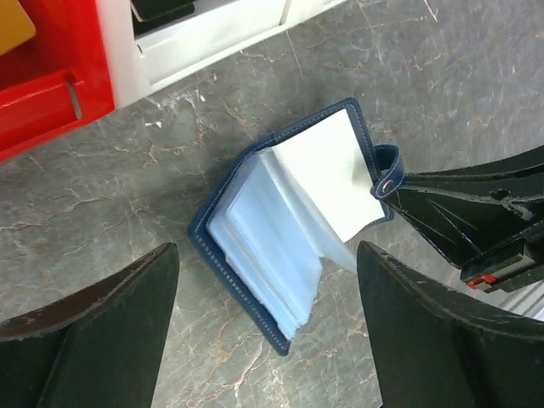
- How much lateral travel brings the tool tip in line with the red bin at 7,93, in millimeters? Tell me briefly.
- From here, 88mm to the left.
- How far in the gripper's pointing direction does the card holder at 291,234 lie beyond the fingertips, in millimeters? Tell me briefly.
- I'd say 51mm.
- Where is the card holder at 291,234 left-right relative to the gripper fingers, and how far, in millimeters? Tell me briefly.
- Should be 15mm to the right.
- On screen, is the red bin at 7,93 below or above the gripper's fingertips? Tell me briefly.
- In the shot, the red bin at 7,93 is above the gripper's fingertips.
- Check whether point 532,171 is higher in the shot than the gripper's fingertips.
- Yes.
